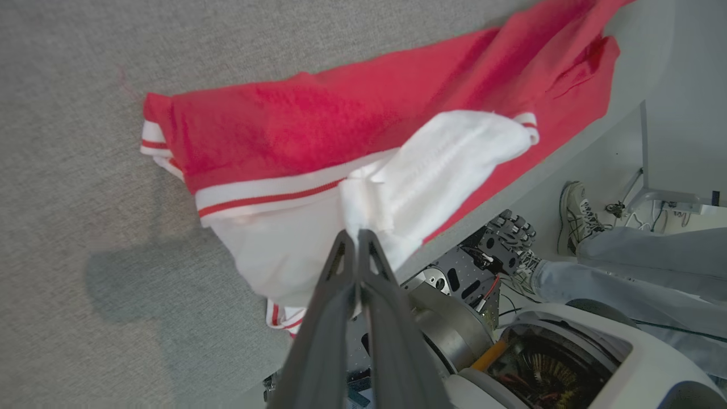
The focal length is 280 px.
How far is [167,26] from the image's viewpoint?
137mm

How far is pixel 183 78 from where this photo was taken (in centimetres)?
14.4

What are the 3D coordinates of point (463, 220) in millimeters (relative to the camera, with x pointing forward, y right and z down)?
(287, 103, 21)

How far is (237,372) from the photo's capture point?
20.0 cm

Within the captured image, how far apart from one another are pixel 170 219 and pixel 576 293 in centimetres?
101.7

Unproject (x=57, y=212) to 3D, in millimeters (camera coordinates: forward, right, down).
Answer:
(131, -151, 6)

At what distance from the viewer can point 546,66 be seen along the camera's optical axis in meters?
0.238

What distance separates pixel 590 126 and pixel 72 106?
506mm

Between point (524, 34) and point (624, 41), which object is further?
point (624, 41)

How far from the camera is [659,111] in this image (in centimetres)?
103.6

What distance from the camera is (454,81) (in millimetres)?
225

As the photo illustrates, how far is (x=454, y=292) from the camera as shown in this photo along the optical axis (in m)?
0.657

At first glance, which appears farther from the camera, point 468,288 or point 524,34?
point 468,288

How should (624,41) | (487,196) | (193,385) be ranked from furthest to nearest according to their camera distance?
(624,41)
(487,196)
(193,385)

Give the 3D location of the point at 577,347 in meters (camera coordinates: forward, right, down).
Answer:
(0.314, 0.248, 0.171)

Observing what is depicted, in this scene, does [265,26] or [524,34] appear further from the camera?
[524,34]

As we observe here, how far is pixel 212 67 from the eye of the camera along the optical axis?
0.149 m

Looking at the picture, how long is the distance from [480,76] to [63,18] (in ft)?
0.851

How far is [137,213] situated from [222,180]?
47mm

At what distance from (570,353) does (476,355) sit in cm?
15.3

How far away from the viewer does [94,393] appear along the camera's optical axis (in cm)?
15.9

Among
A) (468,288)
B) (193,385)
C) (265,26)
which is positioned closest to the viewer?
(265,26)

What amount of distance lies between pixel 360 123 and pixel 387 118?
0.89 inches
